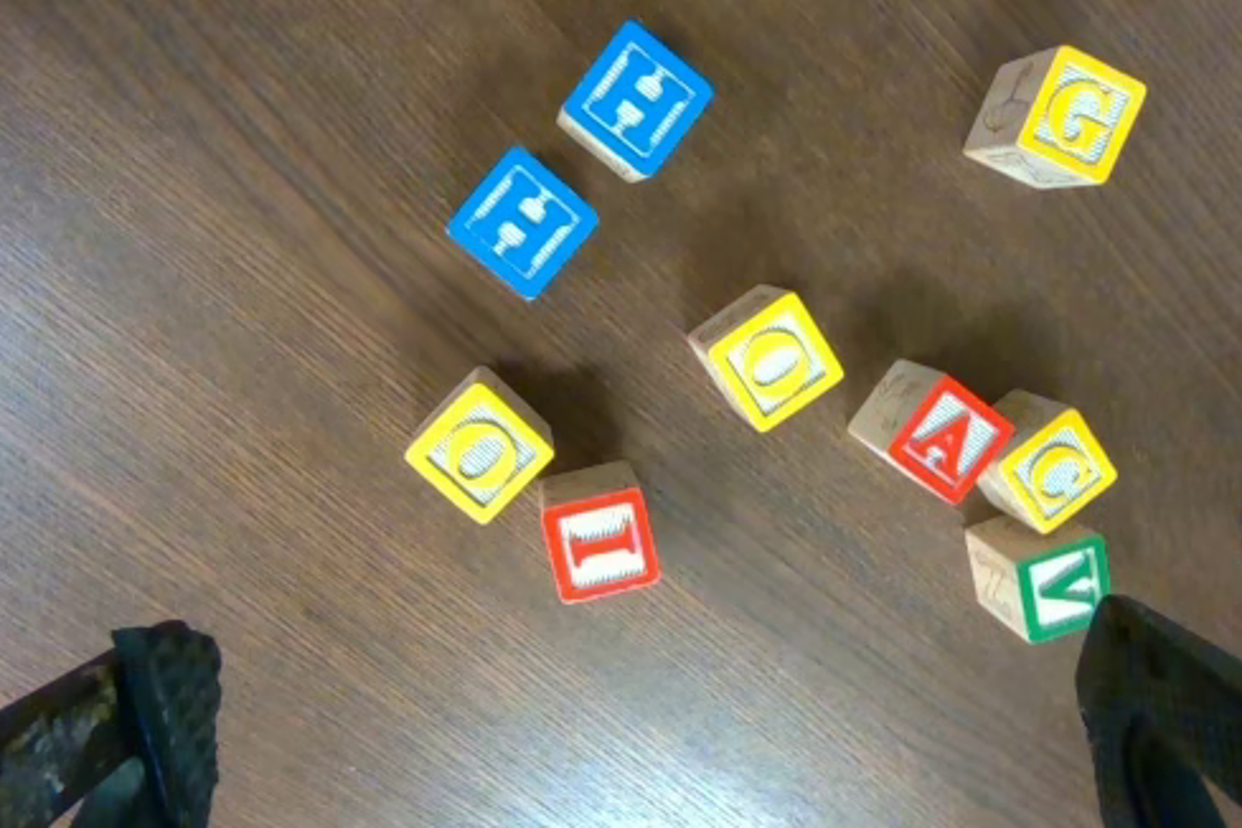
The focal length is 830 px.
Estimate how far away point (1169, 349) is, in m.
0.282
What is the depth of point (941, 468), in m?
0.246
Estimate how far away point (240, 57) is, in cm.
23.4
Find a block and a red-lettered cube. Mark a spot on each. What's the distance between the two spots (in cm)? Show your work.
Block: pixel (483, 445), depth ≈ 22.9 cm
Red-lettered cube: pixel (598, 521), depth ≈ 23.6 cm
Offset in the image plane ≈ 3.9 cm
Depth offset = 23.6 - 22.9 = 0.7 cm
Total distance = sqrt(offset in the image plane^2 + depth offset^2) = sqrt(3.9^2 + 0.7^2) = 4.0 cm
